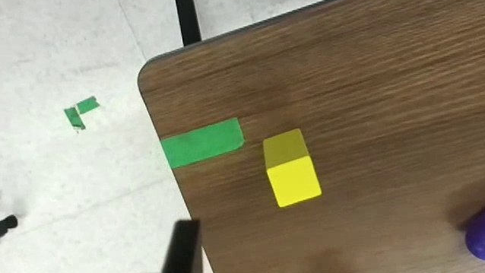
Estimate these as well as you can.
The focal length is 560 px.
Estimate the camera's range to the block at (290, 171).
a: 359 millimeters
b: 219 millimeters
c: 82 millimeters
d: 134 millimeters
a
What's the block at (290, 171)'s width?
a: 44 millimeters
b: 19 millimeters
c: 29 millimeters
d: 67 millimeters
c
